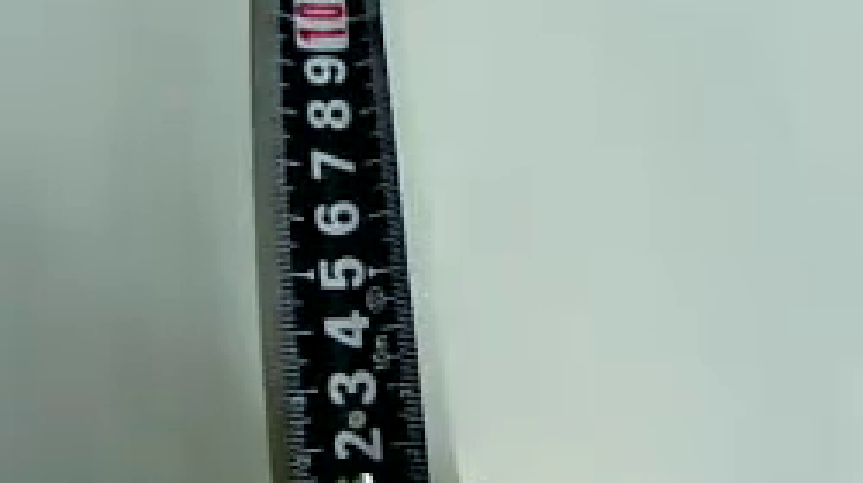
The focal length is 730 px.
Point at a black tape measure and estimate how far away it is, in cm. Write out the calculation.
Position in the image: (343, 329)
Opposite edges: (274, 145), (390, 133)
Size in the image = √((390 - 274)² + (145 - 133)²) = 117 px
True size ≈ 2.1 cm
Depth = focal length · true size / size in the image = 730 · 2.1 / 117 = 13.1 cm
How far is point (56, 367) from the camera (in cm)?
13.2
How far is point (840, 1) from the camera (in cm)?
15.9
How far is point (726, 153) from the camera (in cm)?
14.6
